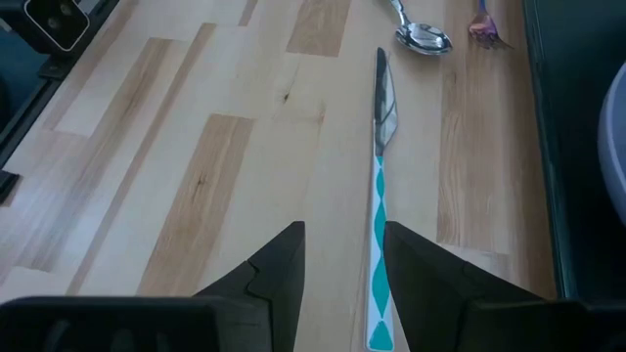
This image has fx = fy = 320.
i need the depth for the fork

27.5 cm

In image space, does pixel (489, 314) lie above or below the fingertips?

Below

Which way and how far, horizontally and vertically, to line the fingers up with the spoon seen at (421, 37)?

Right by 7.6 cm and up by 7.3 cm

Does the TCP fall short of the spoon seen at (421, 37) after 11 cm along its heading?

Yes

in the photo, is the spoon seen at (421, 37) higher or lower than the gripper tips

Higher

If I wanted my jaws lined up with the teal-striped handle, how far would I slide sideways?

Right by 2.5 cm

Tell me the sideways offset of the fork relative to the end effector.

Right by 13.7 cm

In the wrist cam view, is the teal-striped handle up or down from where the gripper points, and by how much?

Down by 8.3 cm

